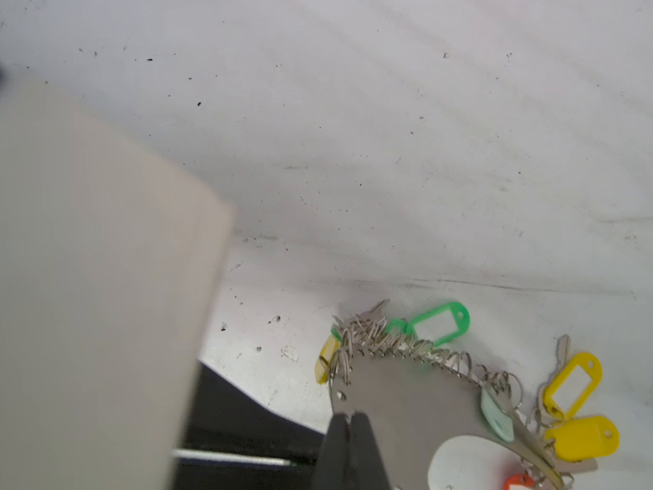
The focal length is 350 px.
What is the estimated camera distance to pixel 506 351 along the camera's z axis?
24.2 centimetres

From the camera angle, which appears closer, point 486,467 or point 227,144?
point 486,467

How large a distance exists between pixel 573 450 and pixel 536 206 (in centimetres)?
15.8

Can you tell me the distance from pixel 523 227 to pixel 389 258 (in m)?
0.101

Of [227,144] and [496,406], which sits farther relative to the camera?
[227,144]

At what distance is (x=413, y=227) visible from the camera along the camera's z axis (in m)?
0.258

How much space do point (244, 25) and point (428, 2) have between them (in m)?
0.151

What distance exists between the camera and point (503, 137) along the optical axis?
0.853ft

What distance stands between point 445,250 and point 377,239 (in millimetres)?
50

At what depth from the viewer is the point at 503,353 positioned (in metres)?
0.242

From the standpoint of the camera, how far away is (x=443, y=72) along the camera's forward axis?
270 mm

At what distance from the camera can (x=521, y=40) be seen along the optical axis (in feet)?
0.878

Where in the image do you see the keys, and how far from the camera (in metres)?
(561, 346), 0.239 metres

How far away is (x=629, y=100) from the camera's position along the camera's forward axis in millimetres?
255

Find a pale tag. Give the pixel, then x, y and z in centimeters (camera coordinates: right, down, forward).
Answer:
[494, 417], at (11.5, 10.9, 23.8)

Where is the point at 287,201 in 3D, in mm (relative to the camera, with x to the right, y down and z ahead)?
(-29, -32, 269)

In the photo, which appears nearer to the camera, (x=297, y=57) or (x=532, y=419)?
(x=532, y=419)

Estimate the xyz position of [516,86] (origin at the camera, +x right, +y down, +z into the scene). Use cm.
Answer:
(14.8, -11.6, 26.4)

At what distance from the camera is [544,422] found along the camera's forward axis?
23.5cm
